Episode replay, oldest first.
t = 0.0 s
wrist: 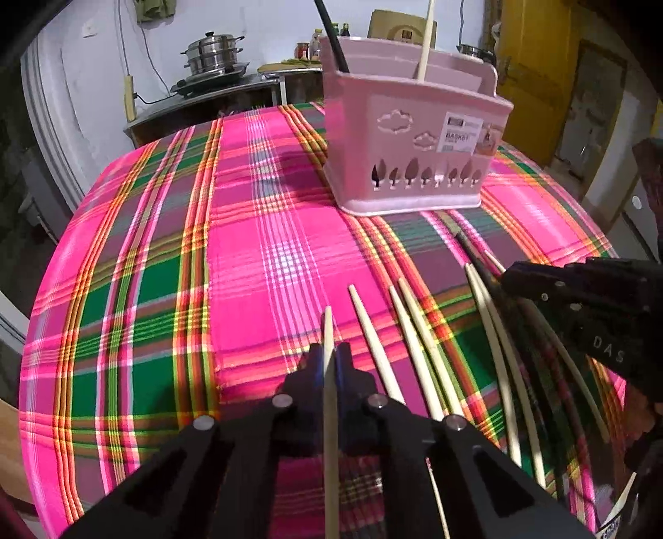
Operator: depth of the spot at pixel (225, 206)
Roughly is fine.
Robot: 8 in.
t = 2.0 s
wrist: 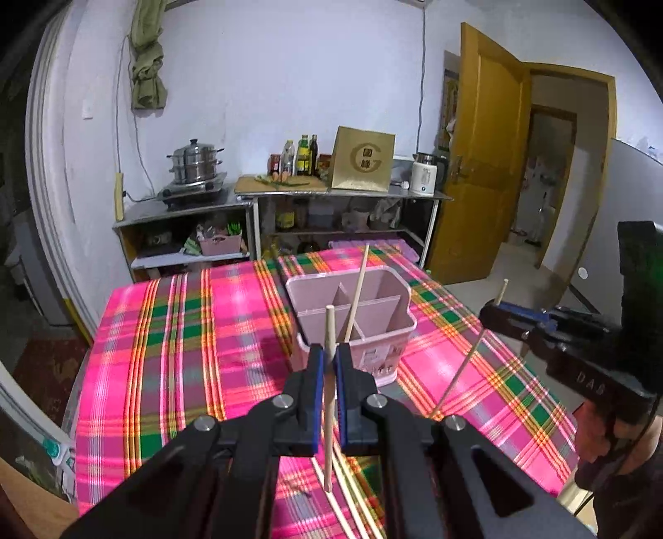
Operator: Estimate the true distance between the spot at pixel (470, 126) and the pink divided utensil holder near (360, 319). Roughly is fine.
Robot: 61 in.
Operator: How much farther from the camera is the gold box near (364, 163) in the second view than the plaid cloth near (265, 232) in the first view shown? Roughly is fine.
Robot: 37 in.
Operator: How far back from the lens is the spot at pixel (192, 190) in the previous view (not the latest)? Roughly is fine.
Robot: 9 in.
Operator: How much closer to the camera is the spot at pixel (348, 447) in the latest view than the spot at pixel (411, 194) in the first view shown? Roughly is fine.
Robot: 5 in.
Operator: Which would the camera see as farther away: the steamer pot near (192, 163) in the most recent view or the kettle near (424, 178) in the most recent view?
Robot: The kettle.
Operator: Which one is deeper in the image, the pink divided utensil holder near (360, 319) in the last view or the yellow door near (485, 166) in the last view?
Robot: The yellow door.
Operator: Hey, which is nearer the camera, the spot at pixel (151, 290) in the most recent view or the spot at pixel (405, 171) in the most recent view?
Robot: The spot at pixel (151, 290) in the most recent view.
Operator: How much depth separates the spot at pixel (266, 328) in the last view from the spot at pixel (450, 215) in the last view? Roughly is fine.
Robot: 41 in.
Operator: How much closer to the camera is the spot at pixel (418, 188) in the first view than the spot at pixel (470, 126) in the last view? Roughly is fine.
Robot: 38 in.
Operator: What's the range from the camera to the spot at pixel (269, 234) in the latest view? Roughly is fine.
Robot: 60 in.
